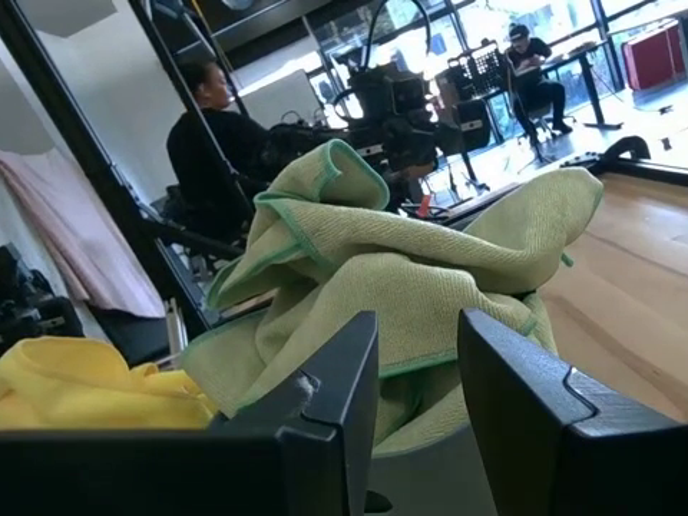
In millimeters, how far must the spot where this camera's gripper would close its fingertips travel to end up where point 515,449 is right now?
38

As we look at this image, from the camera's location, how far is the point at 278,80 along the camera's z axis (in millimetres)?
4236

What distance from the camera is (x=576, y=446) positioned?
5.5cm

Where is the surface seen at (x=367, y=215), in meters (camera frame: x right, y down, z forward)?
(0.015, -0.026, 0.283)

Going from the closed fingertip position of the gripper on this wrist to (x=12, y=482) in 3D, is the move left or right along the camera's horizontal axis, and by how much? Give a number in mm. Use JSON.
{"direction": "left", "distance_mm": 44}

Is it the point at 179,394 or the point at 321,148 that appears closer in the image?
the point at 321,148

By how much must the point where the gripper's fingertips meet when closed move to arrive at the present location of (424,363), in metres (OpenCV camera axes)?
(0.023, 0.038, 0.139)

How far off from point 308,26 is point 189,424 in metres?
4.360

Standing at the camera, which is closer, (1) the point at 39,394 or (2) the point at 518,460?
(2) the point at 518,460

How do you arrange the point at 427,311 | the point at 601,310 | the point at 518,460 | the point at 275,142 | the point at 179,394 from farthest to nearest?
1. the point at 275,142
2. the point at 601,310
3. the point at 179,394
4. the point at 427,311
5. the point at 518,460

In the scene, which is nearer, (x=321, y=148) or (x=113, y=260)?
(x=321, y=148)

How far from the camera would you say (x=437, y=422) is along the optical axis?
23.3 centimetres

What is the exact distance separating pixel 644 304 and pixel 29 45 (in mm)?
845

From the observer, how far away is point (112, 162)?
76.5 cm

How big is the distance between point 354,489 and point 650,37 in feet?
17.587

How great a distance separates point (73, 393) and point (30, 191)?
4.011 m

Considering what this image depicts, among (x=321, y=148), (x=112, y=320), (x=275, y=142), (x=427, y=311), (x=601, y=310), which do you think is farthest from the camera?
(x=112, y=320)

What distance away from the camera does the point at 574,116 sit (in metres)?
4.375

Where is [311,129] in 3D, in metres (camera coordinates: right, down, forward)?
(-0.055, -0.228, 0.840)

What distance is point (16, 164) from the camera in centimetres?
369.2

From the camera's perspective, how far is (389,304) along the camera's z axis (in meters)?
0.255

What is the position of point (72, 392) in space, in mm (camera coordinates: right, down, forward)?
(-179, 89, 327)

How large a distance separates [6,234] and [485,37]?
13.926ft

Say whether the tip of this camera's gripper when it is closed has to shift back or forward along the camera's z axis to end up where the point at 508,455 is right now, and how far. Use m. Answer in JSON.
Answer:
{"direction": "back", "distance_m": 0.032}

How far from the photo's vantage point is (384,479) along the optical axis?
206mm

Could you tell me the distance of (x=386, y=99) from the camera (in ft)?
1.968

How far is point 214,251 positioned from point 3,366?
44.8cm
